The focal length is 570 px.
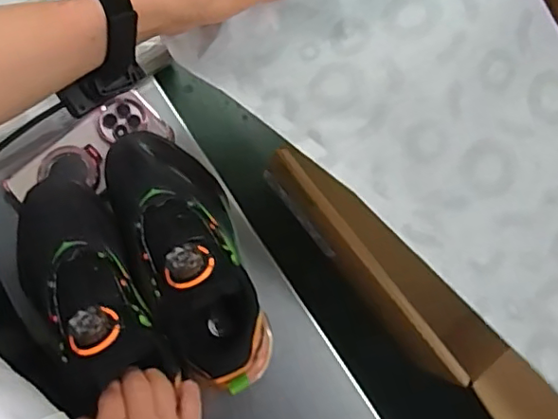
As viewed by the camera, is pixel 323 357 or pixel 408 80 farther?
pixel 323 357

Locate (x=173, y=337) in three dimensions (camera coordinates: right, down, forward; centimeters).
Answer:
(-9.5, 11.5, 51.2)

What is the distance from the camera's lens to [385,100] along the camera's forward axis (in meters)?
0.48

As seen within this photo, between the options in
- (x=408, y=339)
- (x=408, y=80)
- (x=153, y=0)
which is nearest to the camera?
(x=153, y=0)

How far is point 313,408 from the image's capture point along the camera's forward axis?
537 millimetres

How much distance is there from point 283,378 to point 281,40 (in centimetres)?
31.3

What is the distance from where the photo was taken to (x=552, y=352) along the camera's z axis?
417 mm

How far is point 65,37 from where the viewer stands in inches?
14.83

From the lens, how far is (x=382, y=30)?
49.2 centimetres

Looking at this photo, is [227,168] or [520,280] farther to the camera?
[227,168]

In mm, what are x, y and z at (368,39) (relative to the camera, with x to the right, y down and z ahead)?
(76, -145, 493)

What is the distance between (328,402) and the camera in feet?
1.76

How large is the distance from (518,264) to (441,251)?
9.5 centimetres

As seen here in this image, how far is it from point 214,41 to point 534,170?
11.61 inches

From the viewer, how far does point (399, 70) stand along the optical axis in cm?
47.6

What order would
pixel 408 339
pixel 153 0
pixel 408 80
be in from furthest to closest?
pixel 408 339, pixel 408 80, pixel 153 0

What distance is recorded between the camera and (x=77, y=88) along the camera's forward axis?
16.97 inches

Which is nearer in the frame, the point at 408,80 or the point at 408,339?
the point at 408,80

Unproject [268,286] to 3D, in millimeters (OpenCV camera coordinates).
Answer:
(-11, 77, 568)

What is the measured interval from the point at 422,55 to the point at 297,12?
11.2 centimetres

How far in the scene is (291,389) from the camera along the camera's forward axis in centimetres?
54.4

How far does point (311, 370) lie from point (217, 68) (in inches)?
11.55

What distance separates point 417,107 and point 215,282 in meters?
0.22
